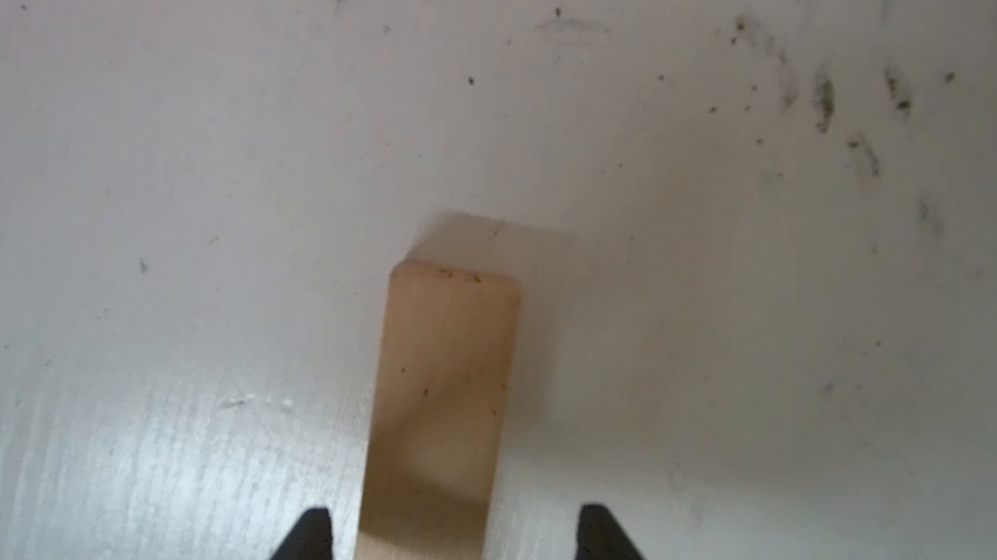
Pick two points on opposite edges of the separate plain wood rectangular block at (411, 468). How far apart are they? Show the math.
Real span ≈ 2.4 cm
Edges: (366, 462), (493, 481)
Apparent span = √((493 − 366)² + (481 − 462)²) = 128 px
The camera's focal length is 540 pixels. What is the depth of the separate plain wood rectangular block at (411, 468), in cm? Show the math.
Depth = focal length × real span / apparent span = 540 × 2.4 / 128 = 10.1 cm
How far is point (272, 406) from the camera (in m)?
0.123
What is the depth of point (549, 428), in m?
0.124
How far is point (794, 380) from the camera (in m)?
0.122
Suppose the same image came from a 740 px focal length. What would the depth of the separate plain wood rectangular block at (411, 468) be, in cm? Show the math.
Depth = focal length × real span / apparent span = 740 × 2.4 / 128 = 13.9 cm
